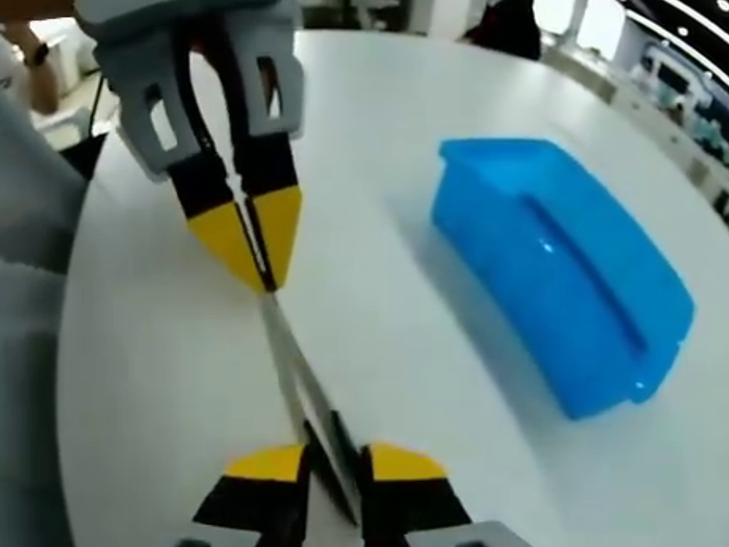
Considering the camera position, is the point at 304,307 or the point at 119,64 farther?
the point at 304,307

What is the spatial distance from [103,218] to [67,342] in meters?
0.097

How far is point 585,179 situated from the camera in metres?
0.200

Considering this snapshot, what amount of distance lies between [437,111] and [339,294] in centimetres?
27.5

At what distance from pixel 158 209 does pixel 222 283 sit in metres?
0.084

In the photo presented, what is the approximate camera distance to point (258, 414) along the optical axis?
12.6cm

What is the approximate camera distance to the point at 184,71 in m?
0.097

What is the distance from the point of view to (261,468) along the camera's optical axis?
0.257ft

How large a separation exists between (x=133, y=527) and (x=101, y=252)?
0.160 metres

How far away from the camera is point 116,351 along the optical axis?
12.8cm

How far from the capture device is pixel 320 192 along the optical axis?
219 mm

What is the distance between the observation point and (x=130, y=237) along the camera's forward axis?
0.565 feet

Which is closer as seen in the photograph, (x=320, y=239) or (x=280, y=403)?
(x=280, y=403)

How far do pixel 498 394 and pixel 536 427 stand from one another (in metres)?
0.028

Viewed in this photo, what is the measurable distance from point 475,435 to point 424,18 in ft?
14.305

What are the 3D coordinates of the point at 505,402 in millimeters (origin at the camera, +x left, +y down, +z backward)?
(-70, 62, -145)

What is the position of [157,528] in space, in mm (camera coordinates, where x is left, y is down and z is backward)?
(80, 103, -85)

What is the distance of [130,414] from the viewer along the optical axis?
0.368 ft

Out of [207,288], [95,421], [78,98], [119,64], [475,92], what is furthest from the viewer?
[78,98]

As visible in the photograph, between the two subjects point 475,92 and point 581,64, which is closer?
point 475,92

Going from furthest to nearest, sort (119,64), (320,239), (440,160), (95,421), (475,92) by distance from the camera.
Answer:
(475,92)
(440,160)
(320,239)
(95,421)
(119,64)

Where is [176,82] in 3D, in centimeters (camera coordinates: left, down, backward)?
(6.7, -7.1, -9.4)

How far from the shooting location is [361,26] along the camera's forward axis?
1.679 m
